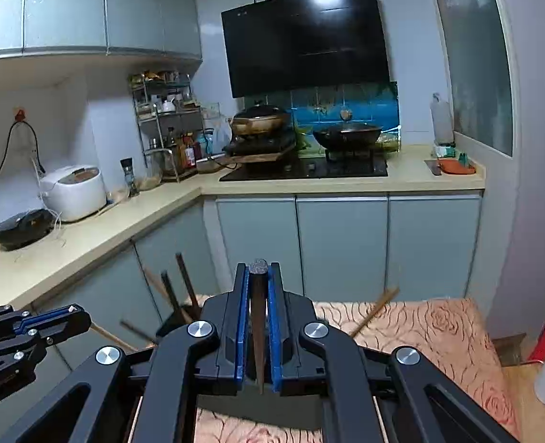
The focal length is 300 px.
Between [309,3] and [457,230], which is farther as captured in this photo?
[309,3]

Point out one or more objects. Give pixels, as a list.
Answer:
- light chopstick (112, 337)

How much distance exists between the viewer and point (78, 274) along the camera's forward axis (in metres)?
0.71

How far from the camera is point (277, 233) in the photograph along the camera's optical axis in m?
1.26

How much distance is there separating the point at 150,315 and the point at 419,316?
90.8 centimetres

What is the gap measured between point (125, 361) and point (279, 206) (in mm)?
1146

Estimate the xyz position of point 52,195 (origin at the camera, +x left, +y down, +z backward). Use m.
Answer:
(0.889, -0.091, -0.947)

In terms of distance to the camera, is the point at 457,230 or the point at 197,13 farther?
the point at 197,13

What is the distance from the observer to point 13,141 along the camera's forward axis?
923 millimetres

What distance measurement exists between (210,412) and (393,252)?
951mm

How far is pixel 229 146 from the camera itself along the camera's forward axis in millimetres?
1344

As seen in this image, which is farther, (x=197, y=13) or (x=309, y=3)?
(x=197, y=13)

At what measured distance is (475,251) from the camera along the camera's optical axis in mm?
988

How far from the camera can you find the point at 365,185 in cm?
105.6

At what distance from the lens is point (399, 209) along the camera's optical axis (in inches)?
41.04

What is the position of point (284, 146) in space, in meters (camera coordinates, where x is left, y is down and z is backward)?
(-0.058, -0.345, -1.335)

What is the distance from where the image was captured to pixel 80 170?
101.3cm

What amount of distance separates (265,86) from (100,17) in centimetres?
91.4
